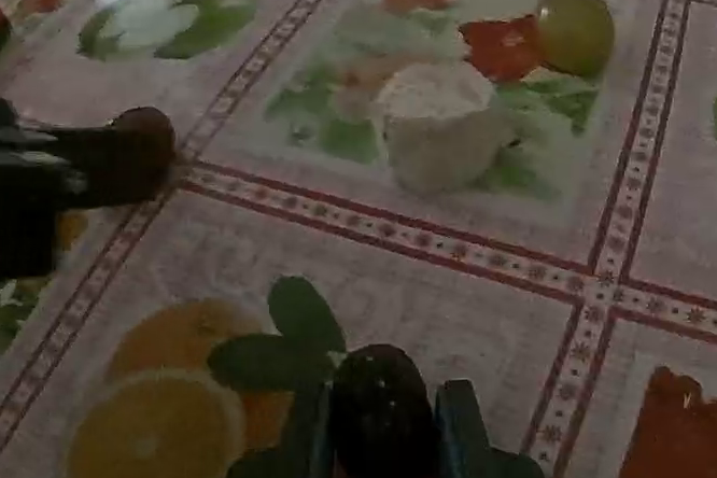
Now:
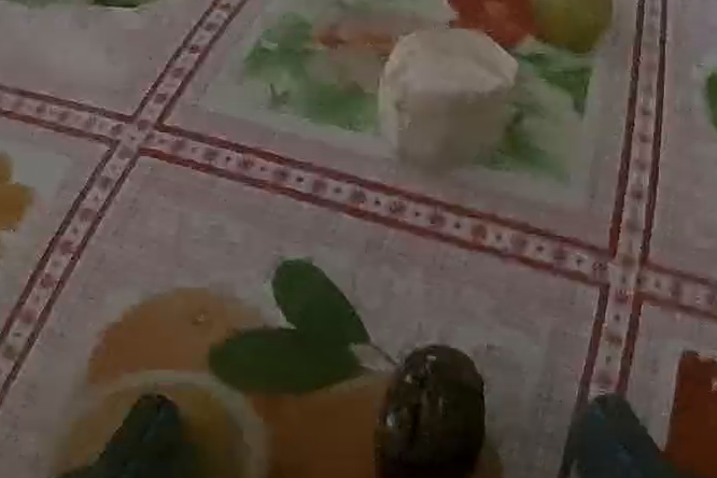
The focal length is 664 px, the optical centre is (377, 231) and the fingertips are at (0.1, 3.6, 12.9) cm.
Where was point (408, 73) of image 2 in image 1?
[393, 105]
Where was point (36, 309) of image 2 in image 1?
[77, 315]
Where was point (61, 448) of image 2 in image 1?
[80, 429]
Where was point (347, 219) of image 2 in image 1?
[341, 240]
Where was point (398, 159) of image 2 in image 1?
[396, 187]
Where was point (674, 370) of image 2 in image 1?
[643, 386]
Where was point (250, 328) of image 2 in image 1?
[245, 334]
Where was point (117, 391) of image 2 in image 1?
[130, 384]
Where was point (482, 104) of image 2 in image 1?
[459, 130]
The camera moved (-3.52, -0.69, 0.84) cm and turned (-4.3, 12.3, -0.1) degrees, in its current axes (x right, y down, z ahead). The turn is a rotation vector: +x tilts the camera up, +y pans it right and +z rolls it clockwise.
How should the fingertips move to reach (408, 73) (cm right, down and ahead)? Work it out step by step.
Match in image 1: (393, 105)
Lens distortion: small
Without the rotation = (393, 105) rotated by (4.3, -12.3, 0.1) degrees = (248, 49)
Disparity in x = 248 - 408 = -160 px
Pixels from centre = 248 - 377 = -129 px
Depth = (focal length · move right - pixels from centre · move ahead) / disparity = (664 · (-3.52) - (-129) · 0.84) / (-160) = (-2337.28 - (-108.36)) / (-160) = -2228.92 / (-160) = 13.9 cm
Right of the camera = (x - centre x) · depth / focal length = (408 - 377) · 13.9 / 664 = 0.6 cm
Down from the camera = (y - centre y) · depth / focal length = (73 - 231) · 13.9 / 664 = -3.3 cm
Offset = (right, down, depth) - fingertips = (0.6, -3.3, 13.9) - (0.1, 3.6, 12.9) = (0.5, -6.9, 1.0) cm
Between the fingers? no
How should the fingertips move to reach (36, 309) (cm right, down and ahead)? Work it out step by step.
Match in image 1: (77, 315)
Lens distortion: large, but it has little effect on this depth
Without the rotation = (77, 315) rotated by (4.3, -12.3, 0.1) degrees = (-113, 272)
Disparity in x = -113 - 36 = -149 px
Pixels from centre = -113 - 377 = -490 px
Depth = (focal length · move right - pixels from centre · move ahead) / disparity = (664 · (-3.52) - (-490) · 0.84) / (-149) = (-2337.28 - (-411.6)) / (-149) = -1925.68 / (-149) = 12.9 cm
Right of the camera ≈ -7.3 cm
Down from the camera ≈ 1.7 cm
Offset = (right, down, depth) - fingertips = (-7.3, 1.7, 12.9) - (0.1, 3.6, 12.9) = (-7.4, -1.9, 0.0) cm
Between the fingers? no
